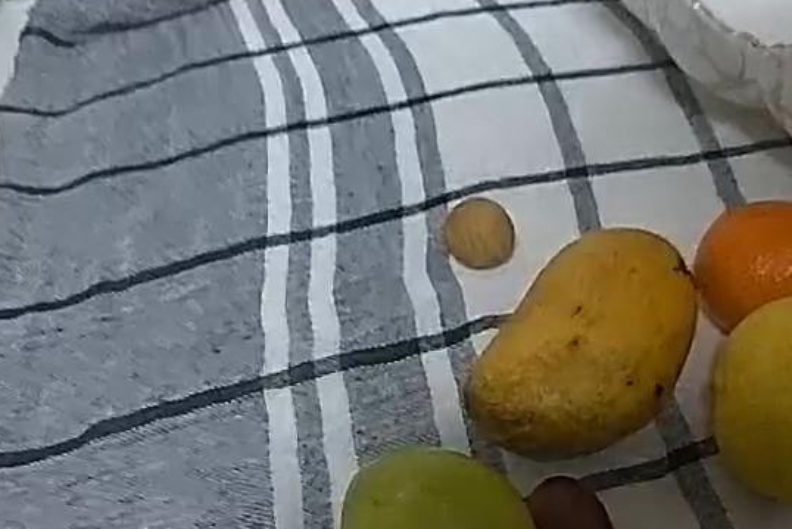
Q1. Which of the small tan fruit at (477,233) or the mango survives longer if the picture is cropped downward from its top?
Options: the mango | the small tan fruit
A1. the mango

Q2. Which is safer from a crop that removes the bottom part of the photo, the small tan fruit at (477,233) or the mango?
Options: the small tan fruit | the mango
A2. the small tan fruit

